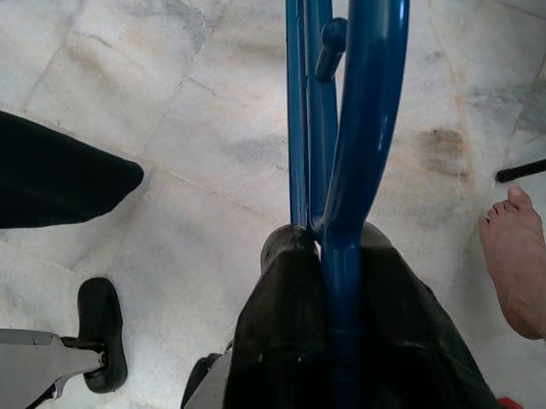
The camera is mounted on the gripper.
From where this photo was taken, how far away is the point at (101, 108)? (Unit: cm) 69.7 centimeters
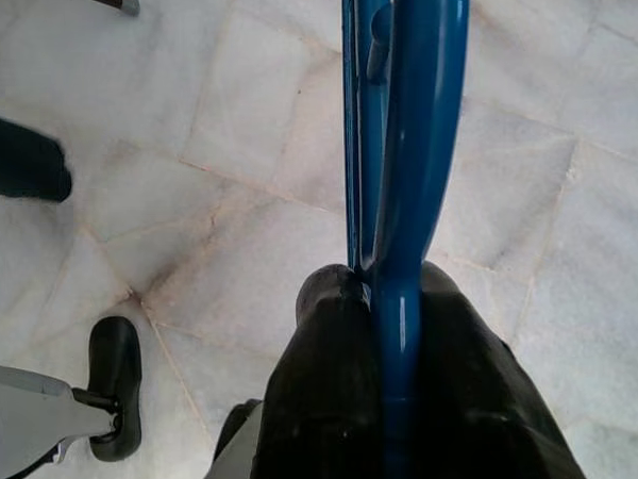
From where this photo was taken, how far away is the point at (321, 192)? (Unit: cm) 65.1 centimeters
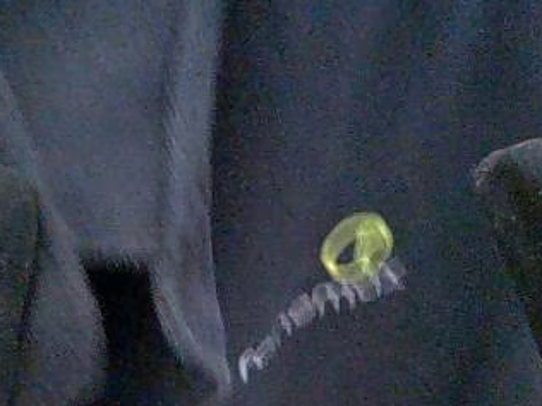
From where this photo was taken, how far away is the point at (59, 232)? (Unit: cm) 9.1 centimeters
